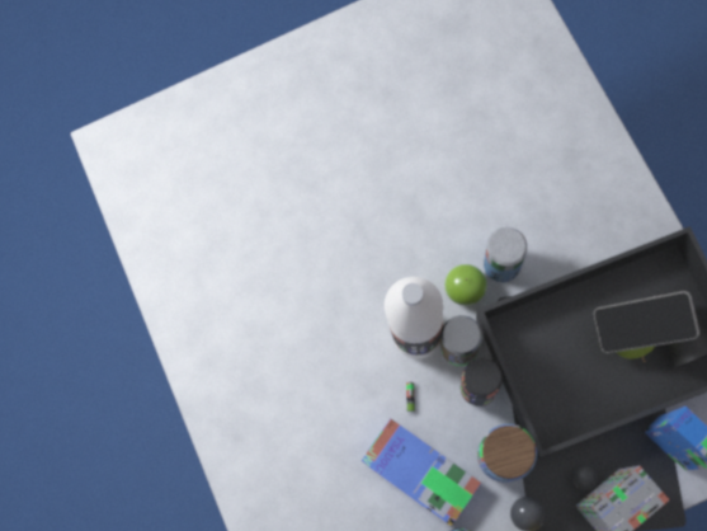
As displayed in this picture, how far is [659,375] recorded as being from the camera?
1.465 m

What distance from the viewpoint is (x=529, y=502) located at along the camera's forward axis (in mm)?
1386

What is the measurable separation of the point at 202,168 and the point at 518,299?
64.0cm

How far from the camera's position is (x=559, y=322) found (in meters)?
1.505

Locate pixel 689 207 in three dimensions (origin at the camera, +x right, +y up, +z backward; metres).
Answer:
(0.960, 0.164, -2.495)

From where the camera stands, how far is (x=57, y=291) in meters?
2.614

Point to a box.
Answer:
(420, 471)

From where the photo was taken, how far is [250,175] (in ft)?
5.370

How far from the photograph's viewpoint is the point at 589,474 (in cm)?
139.9

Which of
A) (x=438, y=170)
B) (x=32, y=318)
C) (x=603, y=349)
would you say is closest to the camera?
(x=603, y=349)

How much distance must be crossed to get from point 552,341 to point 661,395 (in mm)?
200

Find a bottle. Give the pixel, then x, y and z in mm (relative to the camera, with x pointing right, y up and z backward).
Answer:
(415,316), at (90, -75, -1264)

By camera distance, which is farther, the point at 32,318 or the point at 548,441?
the point at 32,318

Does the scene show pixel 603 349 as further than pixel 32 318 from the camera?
No

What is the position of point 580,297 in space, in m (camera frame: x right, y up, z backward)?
(0.395, -0.056, -1.512)

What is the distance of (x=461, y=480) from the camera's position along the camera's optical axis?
1.416 metres

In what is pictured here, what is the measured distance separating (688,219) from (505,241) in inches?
50.10

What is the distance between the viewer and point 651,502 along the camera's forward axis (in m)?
1.270

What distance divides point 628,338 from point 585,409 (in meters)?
0.147
